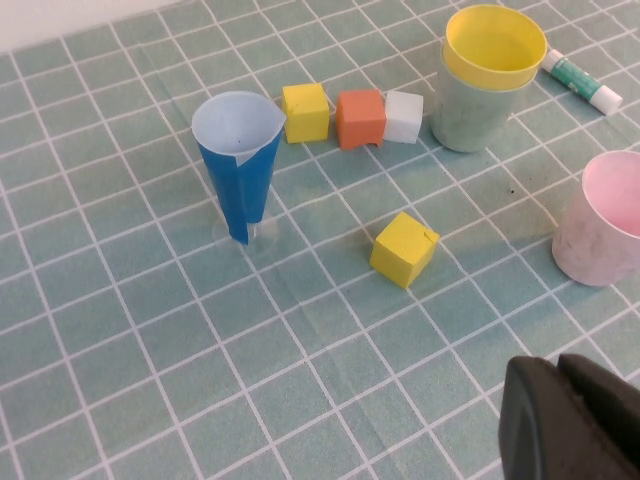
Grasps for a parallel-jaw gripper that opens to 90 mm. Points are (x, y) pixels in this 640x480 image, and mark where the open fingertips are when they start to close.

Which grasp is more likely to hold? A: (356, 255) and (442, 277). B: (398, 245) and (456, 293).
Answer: A

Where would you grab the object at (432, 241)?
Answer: [[371, 238], [431, 281]]

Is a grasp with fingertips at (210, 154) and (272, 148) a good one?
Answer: No

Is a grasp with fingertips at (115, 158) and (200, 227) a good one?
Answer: No

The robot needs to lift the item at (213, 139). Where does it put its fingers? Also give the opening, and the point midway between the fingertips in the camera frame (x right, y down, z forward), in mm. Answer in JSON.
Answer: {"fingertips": [[180, 155], [301, 148]], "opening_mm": 78, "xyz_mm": [-52, -62, 398]}

